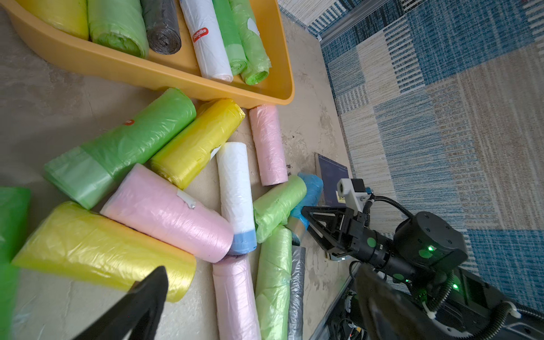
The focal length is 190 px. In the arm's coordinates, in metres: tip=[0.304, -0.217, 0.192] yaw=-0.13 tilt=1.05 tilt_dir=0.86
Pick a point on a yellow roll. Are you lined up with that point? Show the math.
Yellow roll: at (80, 246)
Where the gripper would land if lowered straight down: (169, 255)
Offset right in the picture ~ -0.067 m
Offset up in the picture ~ 0.009 m
Picture right, in the arm's axes = (cos(yaw), sin(yaw)) = (cos(-0.13), sin(-0.13)) = (0.992, -0.130)
Picture up, in the arm's axes = (-sin(yaw), cos(yaw)) = (0.130, 0.992)
Move = offset right * picture right + offset up * picture up = -0.067 * (0.992, -0.130) + 0.009 * (0.130, 0.992) = (-0.065, 0.018) m
Target = tip + move = (0.304, -0.217) + (-0.065, 0.018) = (0.239, -0.199) m
Distance to move = sqrt((-0.065)**2 + 0.018**2) = 0.067 m
Lined up (within 0.02 m)? 0.067 >= 0.02, so no
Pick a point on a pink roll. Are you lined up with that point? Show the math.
Pink roll: at (148, 204)
Where the gripper would land if lowered straight down: (169, 255)
Offset right in the picture ~ -0.028 m
Offset up in the picture ~ 0.042 m
Picture right, in the arm's axes = (cos(yaw), sin(yaw)) = (cos(-0.13), sin(-0.13)) = (0.992, -0.130)
Picture up, in the arm's axes = (-sin(yaw), cos(yaw)) = (0.130, 0.992)
Move = offset right * picture right + offset up * picture up = -0.028 * (0.992, -0.130) + 0.042 * (0.130, 0.992) = (-0.022, 0.045) m
Target = tip + move = (0.304, -0.217) + (-0.022, 0.045) = (0.282, -0.172) m
Distance to move = sqrt((-0.022)**2 + 0.045**2) = 0.050 m
Lined up (within 0.02 m)? 0.050 >= 0.02, so no
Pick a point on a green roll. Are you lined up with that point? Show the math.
Green roll: at (87, 171)
Where the gripper would land if lowered straight down: (169, 255)
Offset right in the picture ~ -0.075 m
Offset up in the picture ~ 0.063 m
Picture right, in the arm's axes = (cos(yaw), sin(yaw)) = (cos(-0.13), sin(-0.13)) = (0.992, -0.130)
Picture up, in the arm's axes = (-sin(yaw), cos(yaw)) = (0.130, 0.992)
Move = offset right * picture right + offset up * picture up = -0.075 * (0.992, -0.130) + 0.063 * (0.130, 0.992) = (-0.066, 0.072) m
Target = tip + move = (0.304, -0.217) + (-0.066, 0.072) = (0.238, -0.145) m
Distance to move = sqrt((-0.066)**2 + 0.072**2) = 0.098 m
Lined up (within 0.02 m)? 0.098 >= 0.02, so no
